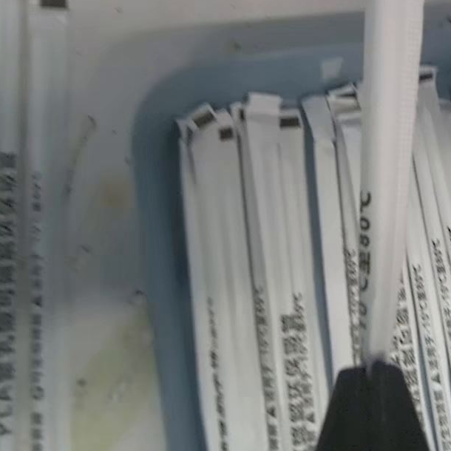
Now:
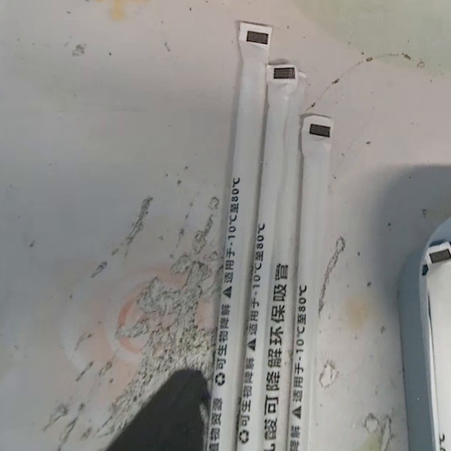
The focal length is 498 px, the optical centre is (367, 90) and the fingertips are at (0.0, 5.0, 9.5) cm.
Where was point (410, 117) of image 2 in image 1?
out of view
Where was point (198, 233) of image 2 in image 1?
out of view
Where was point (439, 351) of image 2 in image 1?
[202, 216]
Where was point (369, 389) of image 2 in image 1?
[133, 266]
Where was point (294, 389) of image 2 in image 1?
[33, 278]
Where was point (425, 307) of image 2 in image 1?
[187, 174]
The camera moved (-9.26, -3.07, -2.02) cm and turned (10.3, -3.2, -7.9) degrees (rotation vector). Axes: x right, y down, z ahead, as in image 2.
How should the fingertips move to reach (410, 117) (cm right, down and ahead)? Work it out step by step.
Same point in image 1: out of view, so can't triangulate
Estimated depth ≈ 25.4 cm
Right of the camera = (x - centre x) × depth / focal length = (410 - 367) × 25.4 / 498 = 2.2 cm
Down from the camera = (y - centre y) × depth / focal length = (117 - 90) × 25.4 / 498 = 1.4 cm
Offset = (right, down, depth) - fingertips = (2.2, 1.4, 25.4) - (0.0, 5.0, 9.5) = (2.2, -3.6, 15.9) cm
Between the fingers? no
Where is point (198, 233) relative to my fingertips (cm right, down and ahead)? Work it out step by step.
Same point in image 1: out of view, so can't triangulate
Estimated depth ≈ 20.7 cm
Right of the camera ≈ -7.0 cm
Down from the camera ≈ 5.5 cm
Offset = (right, down, depth) - fingertips = (-7.0, 5.5, 20.7) - (0.0, 5.0, 9.5) = (-7.0, 0.5, 11.2) cm
Between the fingers? no
